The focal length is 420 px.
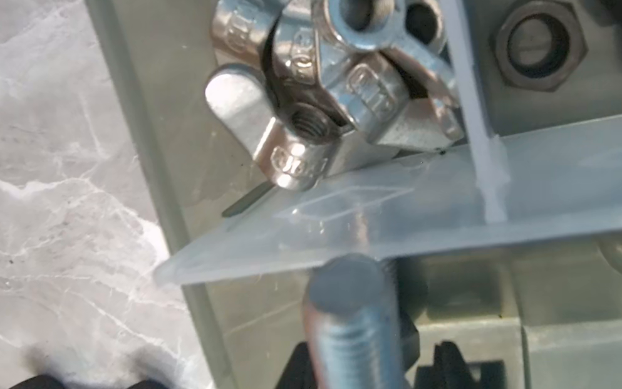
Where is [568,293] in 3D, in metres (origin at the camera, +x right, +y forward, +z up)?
(0.078, 0.122, -0.028)

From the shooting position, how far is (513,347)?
12.6cm

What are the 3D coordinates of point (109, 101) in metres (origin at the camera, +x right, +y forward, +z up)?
(-0.072, 0.165, 0.033)

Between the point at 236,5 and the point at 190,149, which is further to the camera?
the point at 190,149

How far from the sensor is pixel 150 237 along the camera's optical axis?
7.10 inches

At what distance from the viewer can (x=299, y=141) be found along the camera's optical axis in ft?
0.363

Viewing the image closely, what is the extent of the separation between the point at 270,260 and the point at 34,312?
0.593ft

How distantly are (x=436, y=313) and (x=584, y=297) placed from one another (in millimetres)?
45

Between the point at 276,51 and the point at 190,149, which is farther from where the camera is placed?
the point at 190,149

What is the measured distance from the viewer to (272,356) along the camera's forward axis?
0.178 m

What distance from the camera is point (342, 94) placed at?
9.9cm

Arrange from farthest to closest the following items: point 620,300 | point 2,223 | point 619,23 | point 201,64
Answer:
1. point 2,223
2. point 201,64
3. point 620,300
4. point 619,23

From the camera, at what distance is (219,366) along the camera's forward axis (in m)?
0.190

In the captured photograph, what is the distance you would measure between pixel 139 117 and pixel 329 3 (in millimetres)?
106

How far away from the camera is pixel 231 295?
0.175 metres

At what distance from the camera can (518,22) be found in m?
0.091

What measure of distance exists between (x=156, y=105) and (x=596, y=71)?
0.465ft

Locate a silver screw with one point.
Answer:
[354,319]
